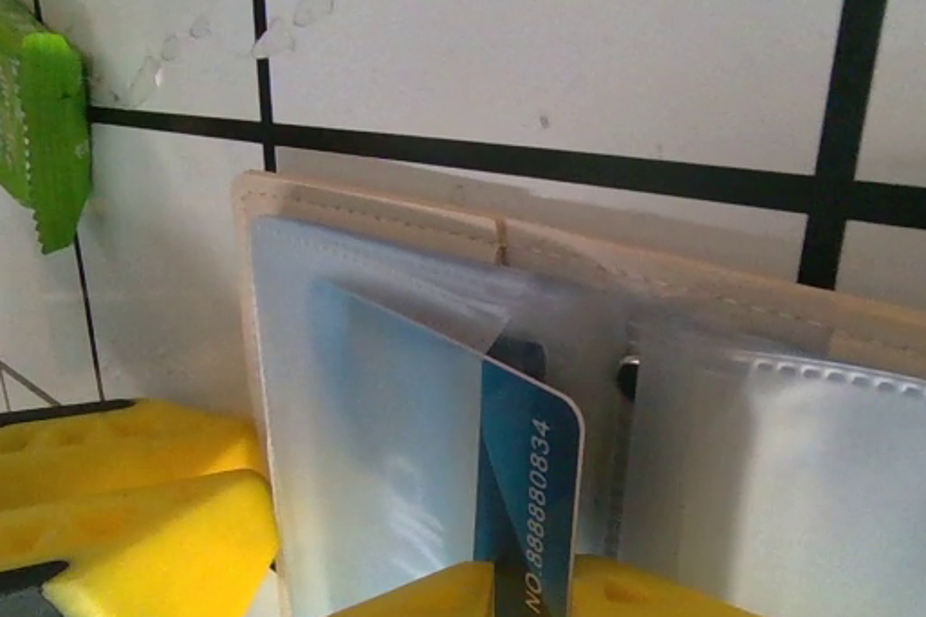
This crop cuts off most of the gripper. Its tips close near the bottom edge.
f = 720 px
[request] How far to the left or right of where the gripper is pointing is the holder located at (694,276)?
[reply] Maybe 0.8 inches to the right.
[request] need to line up on the blue card located at (540,491), how much each way
[reply] Needs 0.0 inches to the right and 0.8 inches up to point at the blue card located at (540,491).
[request] How far forward, along the gripper's axis, is the holder located at (694,276) from the tips of the jaws?
[reply] Roughly 0.4 inches ahead of the tips.
[request] I want to point straight at the holder located at (694,276). In my camera view, up or down?
[reply] Shift up, then it points at the holder located at (694,276).
